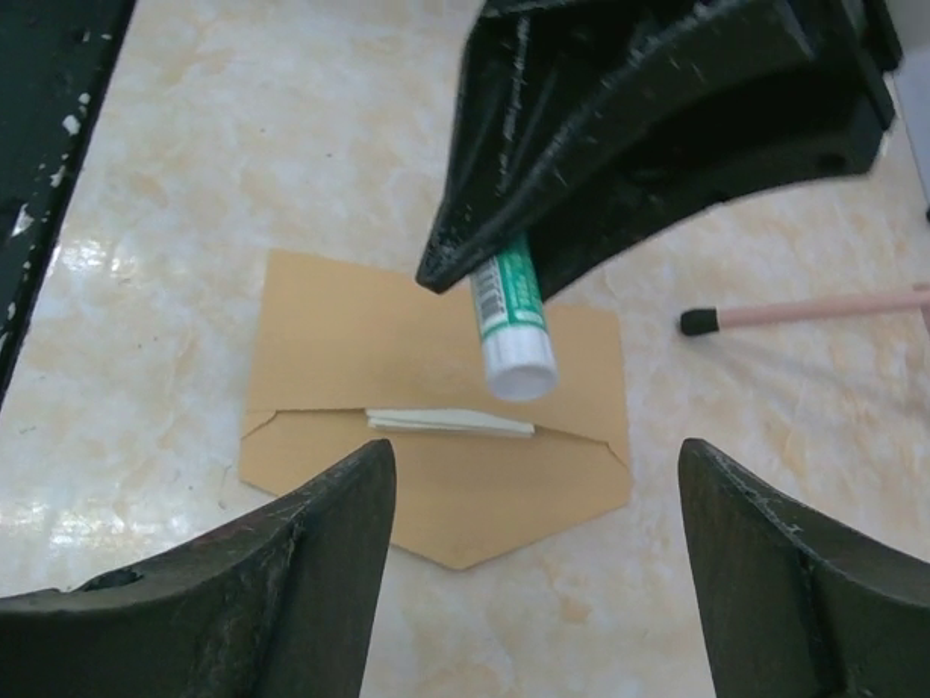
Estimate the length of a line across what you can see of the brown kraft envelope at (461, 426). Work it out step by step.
Physical size ≈ 21.9 cm
Edge pixels: (249, 386), (628, 458)
Size in the image = √((628 − 249)² + (458 − 386)²) = 386 px
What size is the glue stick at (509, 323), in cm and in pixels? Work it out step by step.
Physical size ≈ 4.1 cm
Edge pixels: (494, 257), (528, 400)
Size in the image = √((528 − 494)² + (400 − 257)²) = 147 px
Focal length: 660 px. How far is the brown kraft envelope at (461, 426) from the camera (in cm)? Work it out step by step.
Depth = focal length × physical size ÷ size in the image = 660 × 21.9 ÷ 386 = 37.4 cm
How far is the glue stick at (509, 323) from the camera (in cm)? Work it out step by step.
Depth = focal length × physical size ÷ size in the image = 660 × 4.1 ÷ 147 = 18.4 cm
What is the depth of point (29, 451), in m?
0.280
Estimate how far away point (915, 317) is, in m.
0.602
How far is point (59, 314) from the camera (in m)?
0.303
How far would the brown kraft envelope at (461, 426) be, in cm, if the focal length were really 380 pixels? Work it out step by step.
Depth = focal length × physical size ÷ size in the image = 380 × 21.9 ÷ 386 = 21.6 cm
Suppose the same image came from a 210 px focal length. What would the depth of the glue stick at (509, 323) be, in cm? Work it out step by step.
Depth = focal length × physical size ÷ size in the image = 210 × 4.1 ÷ 147 = 5.9 cm
